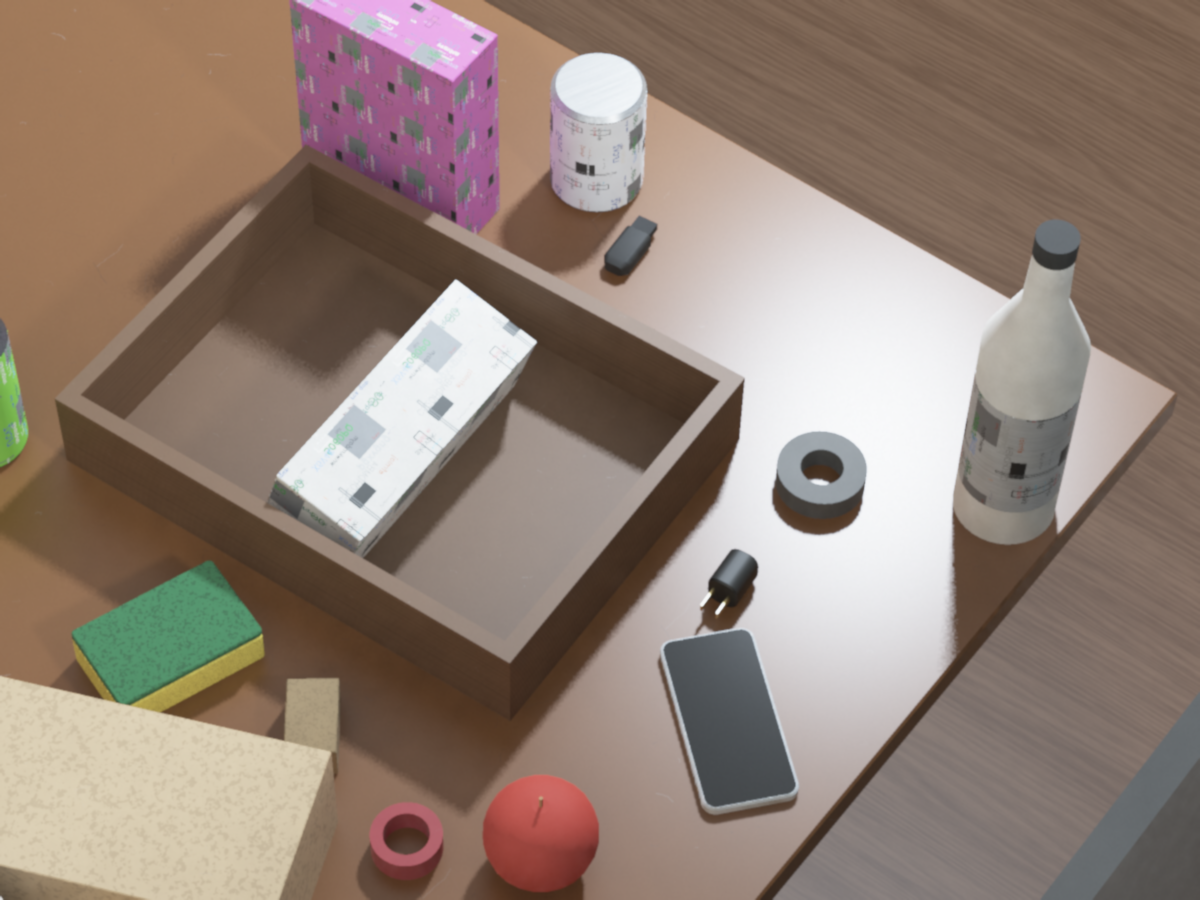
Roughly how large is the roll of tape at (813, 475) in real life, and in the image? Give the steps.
Real span: about 6.6 cm
Endpoints: (776, 475), (866, 475)
Apparent span = 866 - 776 = 90 px
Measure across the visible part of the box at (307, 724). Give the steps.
Real span: about 3.7 cm
Endpoints: (285, 724), (339, 726)
Apparent span = sqrt((339 - 285)^2 + (726 - 724)^2) = 54 px
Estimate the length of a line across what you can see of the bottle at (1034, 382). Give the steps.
Real span: about 7.4 cm
Endpoints: (975, 369), (1081, 393)
Apparent span = sqrt((1081 - 975)^2 + (393 - 369)^2) = 109 px
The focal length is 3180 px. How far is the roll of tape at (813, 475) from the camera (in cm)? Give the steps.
Depth = focal length * real span / apparent span = 3180 * 6.6 / 90 = 233.2 cm
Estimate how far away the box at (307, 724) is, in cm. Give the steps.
Depth = focal length * real span / apparent span = 3180 * 3.7 / 54 = 217.9 cm
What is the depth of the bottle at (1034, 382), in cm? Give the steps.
Depth = focal length * real span / apparent span = 3180 * 7.4 / 109 = 215.9 cm
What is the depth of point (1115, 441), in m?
2.382
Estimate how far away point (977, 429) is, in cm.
224.5
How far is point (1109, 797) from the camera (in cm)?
317.7
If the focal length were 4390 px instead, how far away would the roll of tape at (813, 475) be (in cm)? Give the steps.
Depth = focal length * real span / apparent span = 4390 * 6.6 / 90 = 321.9 cm
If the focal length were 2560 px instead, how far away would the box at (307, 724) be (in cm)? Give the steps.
Depth = focal length * real span / apparent span = 2560 * 3.7 / 54 = 175.4 cm
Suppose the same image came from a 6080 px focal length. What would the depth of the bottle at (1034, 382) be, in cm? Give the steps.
Depth = focal length * real span / apparent span = 6080 * 7.4 / 109 = 412.8 cm
